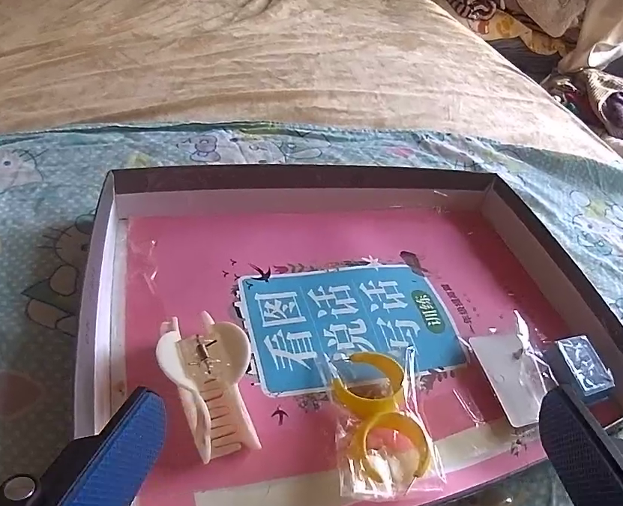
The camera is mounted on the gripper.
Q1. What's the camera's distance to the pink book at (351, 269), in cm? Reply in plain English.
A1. Along the camera's viewing axis, the pink book at (351, 269) is 28.9cm out.

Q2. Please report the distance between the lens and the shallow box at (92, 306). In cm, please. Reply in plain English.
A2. Measured from the camera, the shallow box at (92, 306) is 20.4cm away.

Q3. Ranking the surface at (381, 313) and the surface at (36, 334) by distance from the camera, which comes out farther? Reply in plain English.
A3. Between the surface at (381, 313) and the surface at (36, 334), the one lying at greater depth is the surface at (381, 313).

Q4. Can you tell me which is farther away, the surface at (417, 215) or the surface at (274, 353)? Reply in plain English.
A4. Between the surface at (417, 215) and the surface at (274, 353), the more distant from the lens is the surface at (417, 215).

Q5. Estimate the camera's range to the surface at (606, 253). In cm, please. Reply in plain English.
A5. The z-distance from the camera to the surface at (606, 253) is 37.4cm.

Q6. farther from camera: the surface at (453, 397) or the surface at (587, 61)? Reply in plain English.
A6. Comparing how far the surface at (453, 397) and the surface at (587, 61) are from the camera, the farther is the surface at (587, 61).

